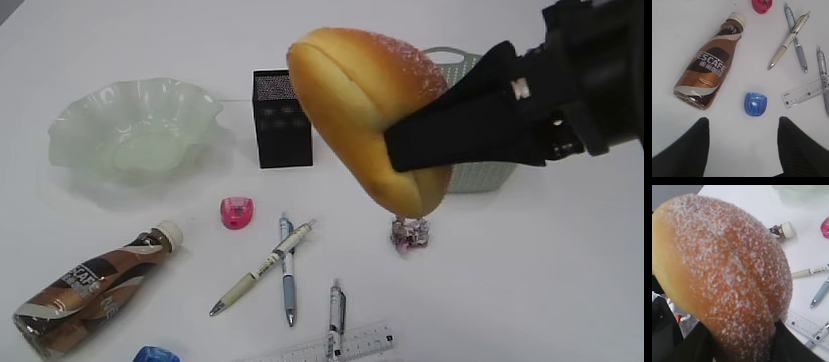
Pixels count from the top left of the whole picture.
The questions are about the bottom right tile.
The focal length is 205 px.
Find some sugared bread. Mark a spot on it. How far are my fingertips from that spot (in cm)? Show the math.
Where the fingertips would meet: at (738, 320), depth ≈ 12.1 cm
Sugared bread: at (722, 272), depth ≈ 8.4 cm
Forward = object depth - fingertip depth = 8.4 - 12.1 = -3.7 cm
Right of the fingertips ≈ -0.6 cm
Down from the fingertips ≈ -2.8 cm
Total distance = √(forward² + right² + down²) = √((-3.7)² + (-0.6)² + (-2.8)²) = 4.7 cm
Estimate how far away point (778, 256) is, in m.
0.103
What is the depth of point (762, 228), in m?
0.103
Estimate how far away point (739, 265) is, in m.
0.086
